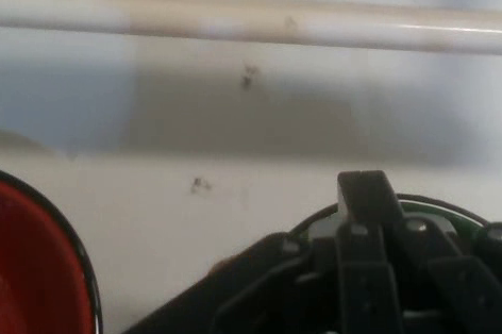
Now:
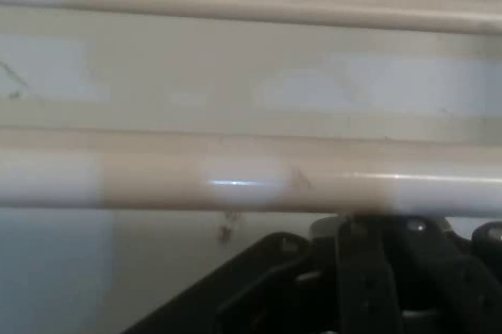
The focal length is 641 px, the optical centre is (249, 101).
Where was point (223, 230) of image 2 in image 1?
[245, 79]
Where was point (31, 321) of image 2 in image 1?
[115, 131]
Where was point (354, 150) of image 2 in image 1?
[326, 6]
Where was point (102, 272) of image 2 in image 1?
[161, 104]
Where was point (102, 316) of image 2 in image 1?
[162, 130]
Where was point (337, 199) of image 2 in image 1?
[314, 34]
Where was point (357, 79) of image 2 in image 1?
out of view
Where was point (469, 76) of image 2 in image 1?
out of view
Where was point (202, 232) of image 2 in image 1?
[230, 80]
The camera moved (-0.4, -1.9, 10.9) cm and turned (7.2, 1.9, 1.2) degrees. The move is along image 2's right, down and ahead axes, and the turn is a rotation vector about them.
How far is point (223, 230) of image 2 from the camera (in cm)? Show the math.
In image 1: (245, 79)
Lens distortion: small
Corrected for the turn = (245, 79) rotated by (-7.2, -1.9, -1.2) degrees = (224, 160)
Parallax in y = 160 - 230 = -70 px
Pixels from centre = 160 - 101 = 59 px
Depth = (focal length * move down - pixels from centre * move ahead) / parallax = (641 * (-1.9) - 59 * 10.9) / (-70) = (-1217.9 - 643.1) / (-70) = -1861 / (-70) = 26.6 cm
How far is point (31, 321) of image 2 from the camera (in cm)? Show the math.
In image 1: (115, 131)
Lens distortion: small
Corrected for the turn = (115, 131) rotated by (-7.2, -1.9, -1.2) degrees = (92, 216)
Parallax in y = 216 - 321 = -105 px
Pixels from centre = 216 - 101 = 115 px
Depth = (focal length * move down - pixels from centre * move ahead) / parallax = (641 * (-1.9) - 115 * 10.9) / (-105) = (-1217.9 - 1253.5) / (-105) = -2471.4 / (-105) = 23.5 cm
